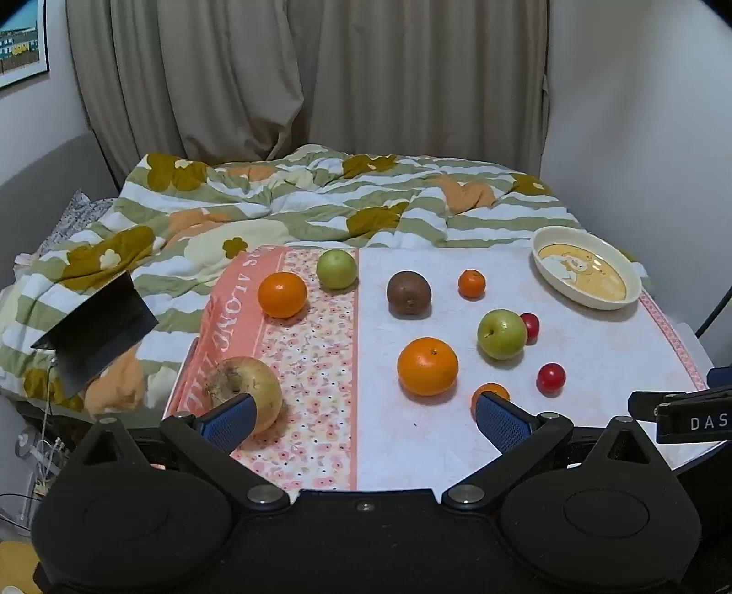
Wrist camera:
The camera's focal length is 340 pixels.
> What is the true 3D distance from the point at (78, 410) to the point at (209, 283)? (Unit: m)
0.468 m
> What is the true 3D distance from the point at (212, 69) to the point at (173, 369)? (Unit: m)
1.215 m
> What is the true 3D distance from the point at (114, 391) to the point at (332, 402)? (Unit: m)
0.573 m
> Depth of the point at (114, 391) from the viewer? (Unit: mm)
577 mm
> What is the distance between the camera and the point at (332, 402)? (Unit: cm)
32.4 cm
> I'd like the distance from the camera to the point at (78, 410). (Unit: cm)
56.7 cm
